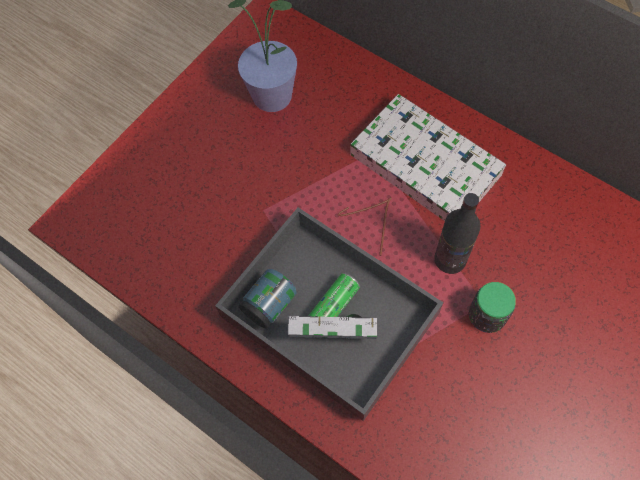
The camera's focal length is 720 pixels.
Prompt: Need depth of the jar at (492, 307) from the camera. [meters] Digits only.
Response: 1.52

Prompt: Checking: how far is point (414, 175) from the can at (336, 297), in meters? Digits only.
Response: 0.36

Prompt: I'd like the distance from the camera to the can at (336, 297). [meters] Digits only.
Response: 1.59

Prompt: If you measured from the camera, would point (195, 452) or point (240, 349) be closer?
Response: point (240, 349)

